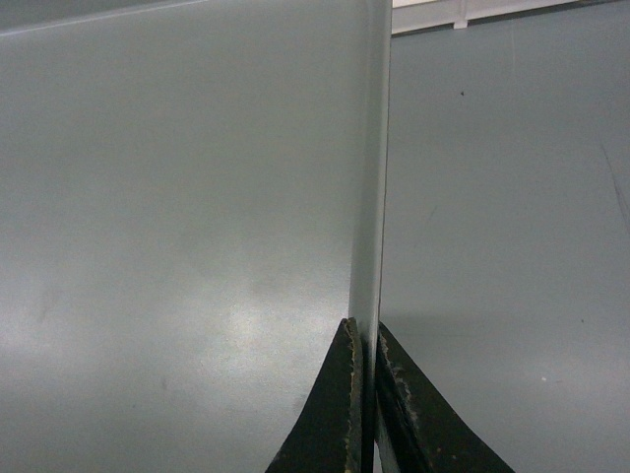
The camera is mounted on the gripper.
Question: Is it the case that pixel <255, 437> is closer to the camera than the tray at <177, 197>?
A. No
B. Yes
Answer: B

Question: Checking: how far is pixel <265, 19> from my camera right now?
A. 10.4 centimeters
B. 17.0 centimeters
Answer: B

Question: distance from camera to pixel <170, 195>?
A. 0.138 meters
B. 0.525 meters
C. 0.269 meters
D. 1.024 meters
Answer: A

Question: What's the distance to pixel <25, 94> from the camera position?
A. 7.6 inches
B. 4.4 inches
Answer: A

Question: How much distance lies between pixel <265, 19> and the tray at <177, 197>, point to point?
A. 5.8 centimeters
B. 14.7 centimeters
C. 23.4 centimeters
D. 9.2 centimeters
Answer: D

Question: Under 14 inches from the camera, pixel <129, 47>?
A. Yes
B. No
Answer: A

